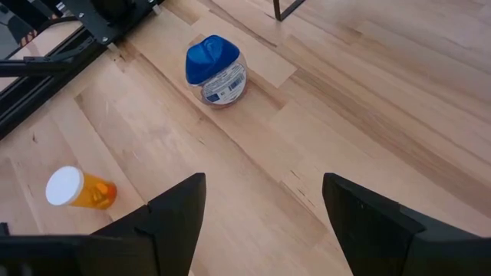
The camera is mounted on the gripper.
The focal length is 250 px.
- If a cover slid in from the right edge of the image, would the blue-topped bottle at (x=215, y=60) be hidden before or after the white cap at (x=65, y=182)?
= before
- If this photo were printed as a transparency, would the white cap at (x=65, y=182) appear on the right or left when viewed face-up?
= left
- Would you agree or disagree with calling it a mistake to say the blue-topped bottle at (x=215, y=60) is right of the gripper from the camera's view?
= agree
